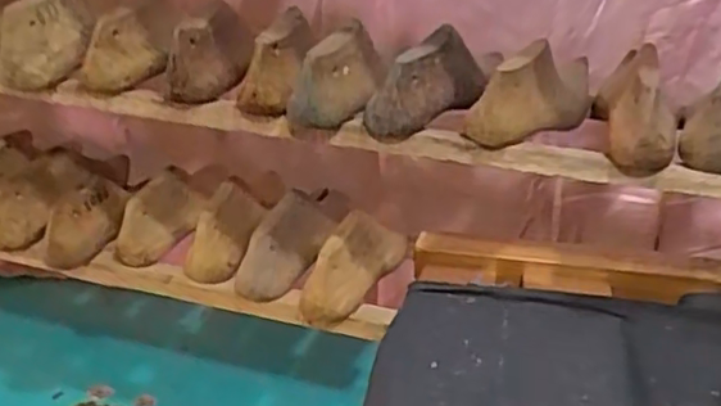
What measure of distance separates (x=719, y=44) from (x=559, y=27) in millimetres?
221

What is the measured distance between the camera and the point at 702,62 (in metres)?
1.05

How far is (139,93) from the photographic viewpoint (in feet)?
2.43

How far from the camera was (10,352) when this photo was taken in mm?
1048

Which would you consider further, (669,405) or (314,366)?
(314,366)

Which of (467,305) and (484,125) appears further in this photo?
(467,305)

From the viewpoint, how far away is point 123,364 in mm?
1072

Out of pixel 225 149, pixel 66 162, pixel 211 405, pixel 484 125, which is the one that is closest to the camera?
pixel 484 125

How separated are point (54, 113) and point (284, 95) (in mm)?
573

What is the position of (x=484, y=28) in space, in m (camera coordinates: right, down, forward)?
(0.180, -0.253, 1.109)

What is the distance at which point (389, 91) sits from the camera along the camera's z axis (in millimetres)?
657

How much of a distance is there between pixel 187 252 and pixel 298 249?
12.2 cm

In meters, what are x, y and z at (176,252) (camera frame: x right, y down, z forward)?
(-0.205, 0.055, 0.850)

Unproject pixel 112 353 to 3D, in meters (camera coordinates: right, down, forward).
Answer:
(-0.354, 0.215, 1.089)

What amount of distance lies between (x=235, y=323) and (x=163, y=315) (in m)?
0.12

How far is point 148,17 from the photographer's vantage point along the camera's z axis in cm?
78.3

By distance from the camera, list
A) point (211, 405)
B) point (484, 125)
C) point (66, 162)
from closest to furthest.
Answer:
1. point (484, 125)
2. point (66, 162)
3. point (211, 405)

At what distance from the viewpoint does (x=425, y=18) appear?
107.4cm

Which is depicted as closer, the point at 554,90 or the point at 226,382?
the point at 554,90

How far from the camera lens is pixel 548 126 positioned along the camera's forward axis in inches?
28.34

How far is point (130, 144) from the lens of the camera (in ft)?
3.73

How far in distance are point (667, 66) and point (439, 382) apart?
0.65 m

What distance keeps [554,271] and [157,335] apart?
61.8 centimetres
